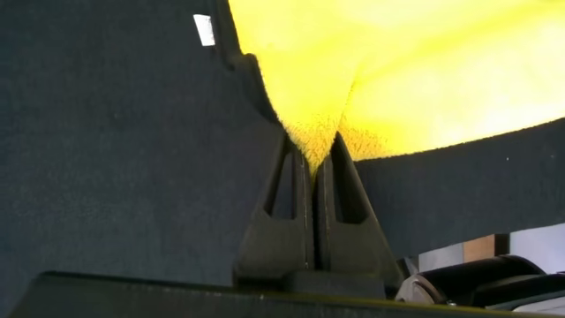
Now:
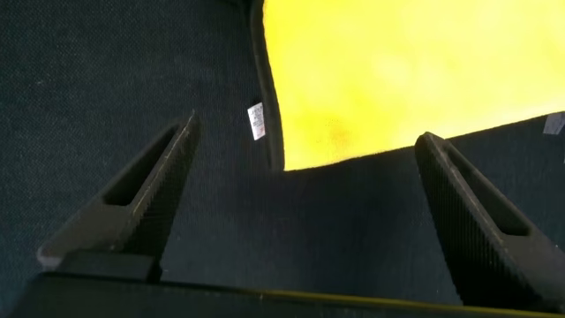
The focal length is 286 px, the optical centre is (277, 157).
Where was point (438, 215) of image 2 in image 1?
on the gripper
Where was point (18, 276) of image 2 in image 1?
out of view
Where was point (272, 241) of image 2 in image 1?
[204, 134]
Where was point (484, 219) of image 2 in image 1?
on the gripper
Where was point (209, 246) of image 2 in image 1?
[138, 139]
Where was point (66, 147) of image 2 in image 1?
out of view
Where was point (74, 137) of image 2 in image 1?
out of view
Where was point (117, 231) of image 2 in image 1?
on the gripper
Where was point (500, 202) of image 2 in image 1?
on the gripper
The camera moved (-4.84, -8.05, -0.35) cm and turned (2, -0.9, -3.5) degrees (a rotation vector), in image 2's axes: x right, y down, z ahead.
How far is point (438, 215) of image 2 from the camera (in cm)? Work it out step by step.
In image 1: it moves with the camera, so can't triangulate
Depth ~ 10.0 cm
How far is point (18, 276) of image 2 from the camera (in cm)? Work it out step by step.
In image 1: out of view, so can't triangulate
Depth ~ 20.0 cm
